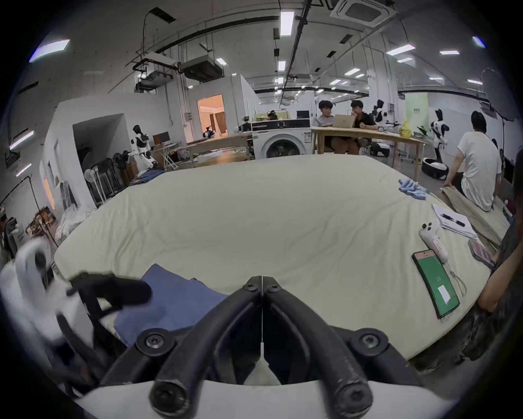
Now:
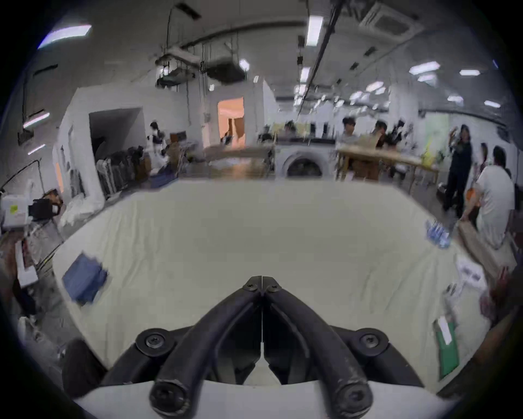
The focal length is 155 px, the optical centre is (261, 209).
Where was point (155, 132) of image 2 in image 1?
[138, 135]
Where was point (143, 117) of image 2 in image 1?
[125, 123]
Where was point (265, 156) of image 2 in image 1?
[245, 144]
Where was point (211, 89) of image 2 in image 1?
[189, 88]
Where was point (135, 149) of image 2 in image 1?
[120, 154]
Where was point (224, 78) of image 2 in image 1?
[201, 77]
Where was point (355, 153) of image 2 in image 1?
[330, 130]
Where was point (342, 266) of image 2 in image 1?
[307, 211]
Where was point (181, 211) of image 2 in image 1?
[168, 193]
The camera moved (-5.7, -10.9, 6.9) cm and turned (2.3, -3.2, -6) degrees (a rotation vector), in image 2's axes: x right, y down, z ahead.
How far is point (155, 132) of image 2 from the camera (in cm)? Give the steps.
Same point in image 1: (138, 135)
Lens distortion: too large to triangulate
Depth by eye ~ 285.8 cm
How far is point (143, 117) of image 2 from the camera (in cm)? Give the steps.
Same point in image 1: (125, 123)
Lens distortion: too large to triangulate
Depth by eye ~ 328.1 cm
